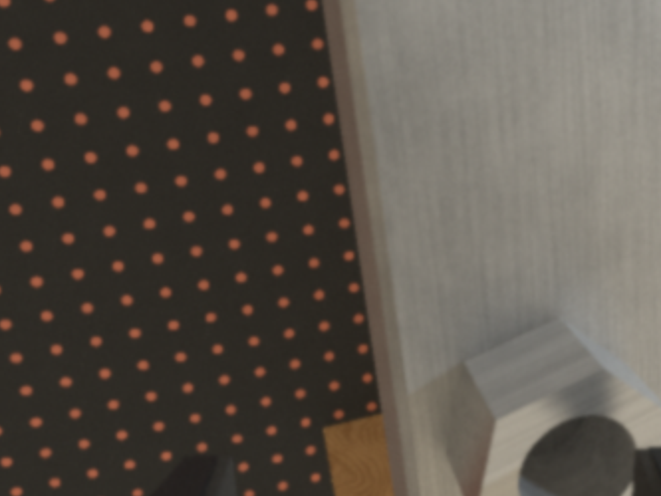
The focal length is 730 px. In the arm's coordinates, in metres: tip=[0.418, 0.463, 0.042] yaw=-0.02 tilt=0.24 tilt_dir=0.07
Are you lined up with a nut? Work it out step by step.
Nut: at (570, 475)
Going straight down, the gripper lands at: (405, 403)
Gap right in the picture: about 0.027 m
Gap up in the picture: about -0.015 m
Picture right, in the arm's axes = (cos(yaw), sin(yaw)) = (cos(-0.02), sin(-0.02)) = (1.000, -0.020)
Picture up, in the arm's axes = (-sin(yaw), cos(yaw)) = (0.020, 1.000)
Move = gap right * picture right + gap up * picture up = 0.027 * (1.000, -0.020) + (-0.015) * (0.020, 1.000) = (0.027, -0.016) m
Target = tip + move = (0.418, 0.463) + (0.027, -0.016) = (0.445, 0.447) m
Distance to move = sqrt(0.027^2 + (-0.016)^2) = 0.031 m
Lined up (within 0.02 m)? 0.031 >= 0.02, so no
